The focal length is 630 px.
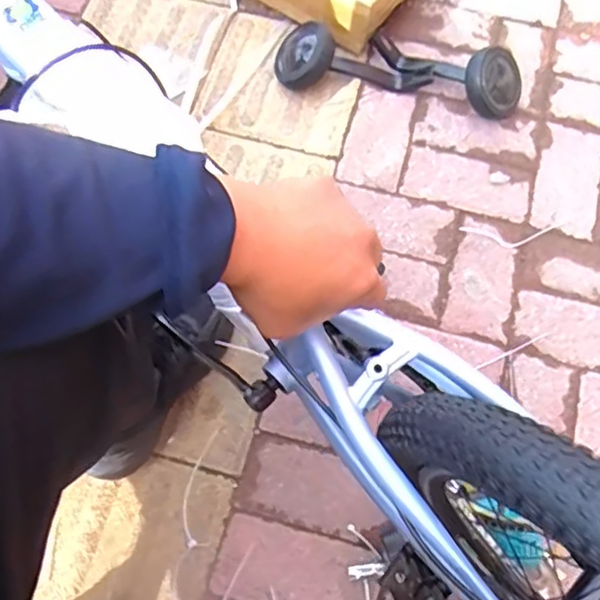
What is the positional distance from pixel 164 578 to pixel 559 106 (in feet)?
3.054

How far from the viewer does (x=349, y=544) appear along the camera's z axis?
0.767 m

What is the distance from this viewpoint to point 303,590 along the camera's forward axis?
74.6 cm

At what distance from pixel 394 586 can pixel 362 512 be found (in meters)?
0.188

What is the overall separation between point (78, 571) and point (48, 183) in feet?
2.000

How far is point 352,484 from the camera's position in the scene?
791 millimetres

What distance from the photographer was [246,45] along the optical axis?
109.8 centimetres

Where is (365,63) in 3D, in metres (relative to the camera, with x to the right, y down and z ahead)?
(0.111, -0.400, 1.057)

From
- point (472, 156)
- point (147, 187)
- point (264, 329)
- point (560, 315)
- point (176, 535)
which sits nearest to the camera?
point (147, 187)

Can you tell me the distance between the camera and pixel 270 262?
35.7cm

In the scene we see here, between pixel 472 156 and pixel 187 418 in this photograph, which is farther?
pixel 472 156

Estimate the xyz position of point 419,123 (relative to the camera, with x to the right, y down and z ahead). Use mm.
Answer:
(196, -290, 1028)

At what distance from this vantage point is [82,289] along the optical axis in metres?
0.309

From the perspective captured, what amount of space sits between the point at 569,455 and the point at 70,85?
1.579ft

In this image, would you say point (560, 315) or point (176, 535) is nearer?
point (176, 535)

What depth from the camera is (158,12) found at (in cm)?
113.8

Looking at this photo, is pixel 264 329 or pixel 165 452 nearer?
pixel 264 329

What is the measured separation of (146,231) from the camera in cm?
31.9

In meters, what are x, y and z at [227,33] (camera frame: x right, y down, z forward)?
(-0.126, -0.466, 1.093)

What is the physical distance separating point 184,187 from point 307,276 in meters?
0.090

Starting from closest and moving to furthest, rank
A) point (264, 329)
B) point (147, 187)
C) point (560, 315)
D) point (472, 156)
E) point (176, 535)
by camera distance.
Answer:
point (147, 187)
point (264, 329)
point (176, 535)
point (560, 315)
point (472, 156)

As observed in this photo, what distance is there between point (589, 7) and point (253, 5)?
610 millimetres

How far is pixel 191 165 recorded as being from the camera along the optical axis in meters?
0.333
